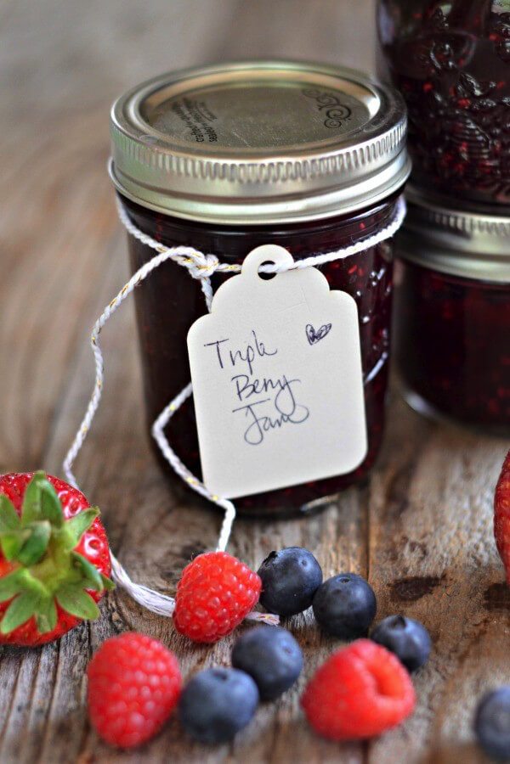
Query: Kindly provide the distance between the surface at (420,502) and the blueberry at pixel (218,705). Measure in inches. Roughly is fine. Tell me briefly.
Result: Approximately 4 inches.
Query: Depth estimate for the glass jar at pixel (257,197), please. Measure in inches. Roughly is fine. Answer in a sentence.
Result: It's 12 inches away.
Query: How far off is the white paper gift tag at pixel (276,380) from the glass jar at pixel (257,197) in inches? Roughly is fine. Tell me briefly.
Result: Best guess: 2 inches.
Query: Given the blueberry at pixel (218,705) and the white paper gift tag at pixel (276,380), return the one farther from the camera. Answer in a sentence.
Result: The white paper gift tag is further away.
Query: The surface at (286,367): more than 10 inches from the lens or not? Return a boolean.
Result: true
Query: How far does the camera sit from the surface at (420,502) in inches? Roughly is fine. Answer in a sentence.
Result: It's 14 inches away.
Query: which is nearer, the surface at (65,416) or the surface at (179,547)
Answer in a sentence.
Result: That would be the surface at (179,547).
